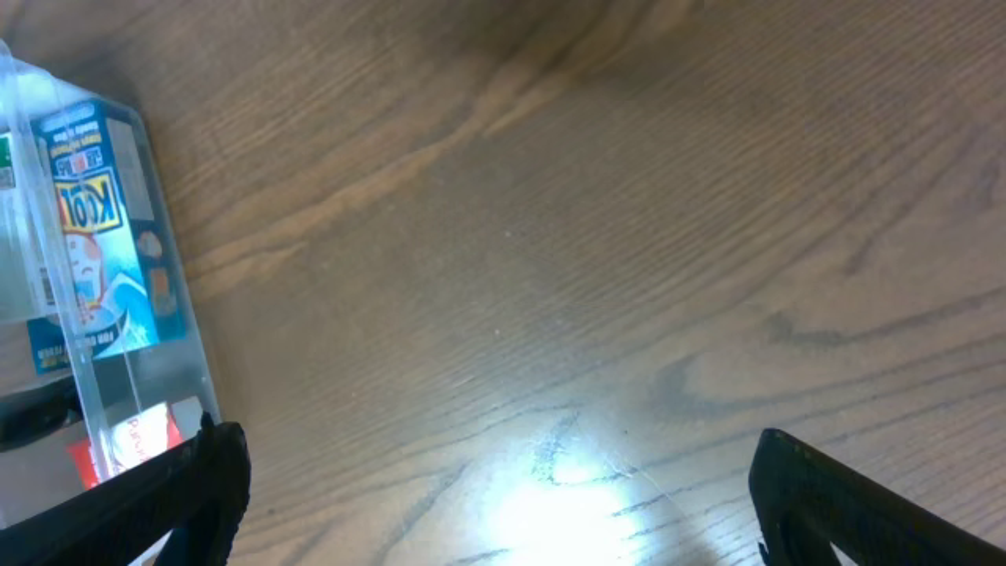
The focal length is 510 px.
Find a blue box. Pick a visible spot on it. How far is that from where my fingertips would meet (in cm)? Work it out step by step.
Where the fingertips would meet: at (497, 468), depth ≈ 9.5 cm
Blue box: at (117, 233), depth ≈ 33.7 cm
Forward = object depth − fingertip depth = 33.7 − 9.5 = 24.2 cm
Right of the fingertips ≈ -25.4 cm
Down from the fingertips ≈ -6.7 cm
Distance = √(forward² + right² + down²) = √(24.2² + (-25.4)² + (-6.7)²) = 35.7 cm
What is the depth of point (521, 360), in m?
0.328
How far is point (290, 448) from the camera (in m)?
0.358
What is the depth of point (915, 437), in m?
0.290
